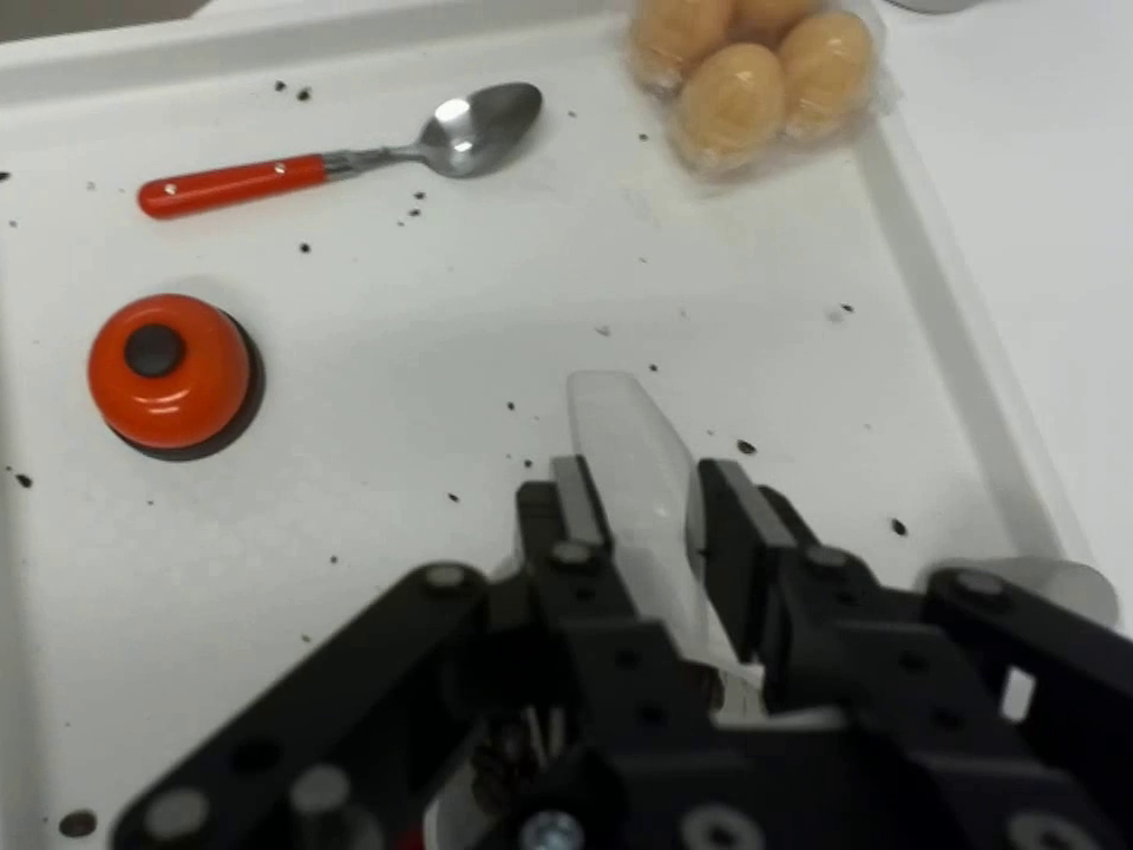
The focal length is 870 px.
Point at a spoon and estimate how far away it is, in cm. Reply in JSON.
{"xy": [479, 122], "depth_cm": 40.6}
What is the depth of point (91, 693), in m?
0.34
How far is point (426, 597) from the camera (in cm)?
11.7
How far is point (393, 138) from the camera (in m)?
0.42
